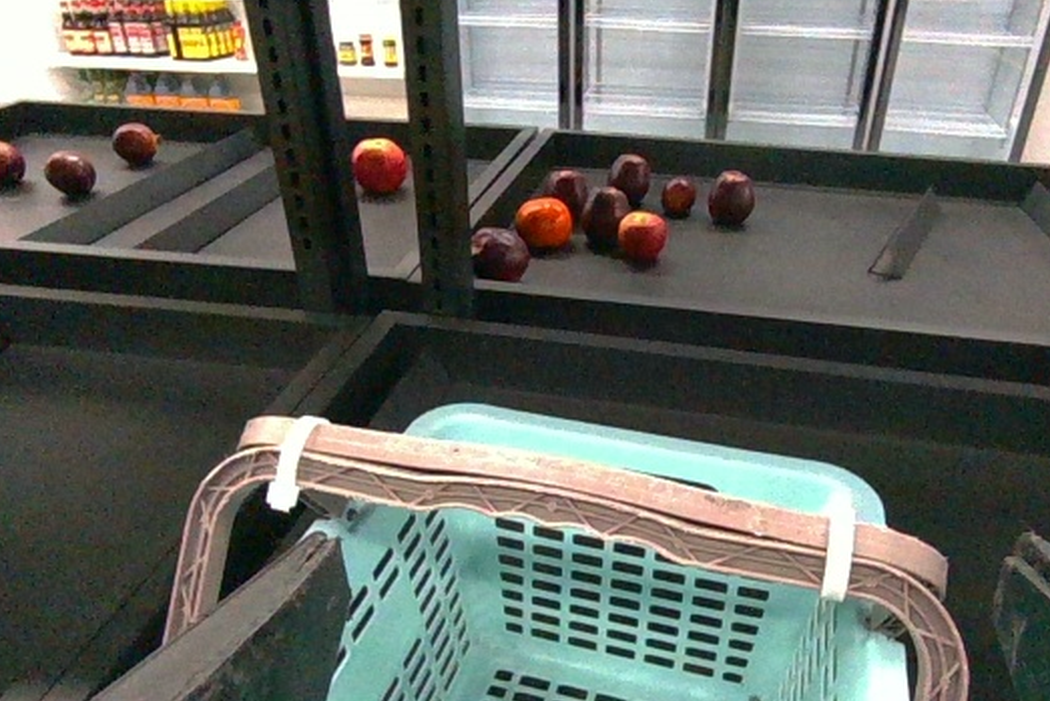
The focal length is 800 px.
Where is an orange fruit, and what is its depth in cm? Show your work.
Pixel: (545, 221)
Endpoints: (514, 224), (573, 224)
Size in pixels = 573 - 514 = 59 px
Real size ~ 9.2 cm
Distance = focal length * real size / size in pixels = 800 * 9.2 / 59 = 124.7 cm
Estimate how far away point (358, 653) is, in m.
0.414
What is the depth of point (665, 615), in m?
0.547
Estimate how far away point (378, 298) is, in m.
1.011
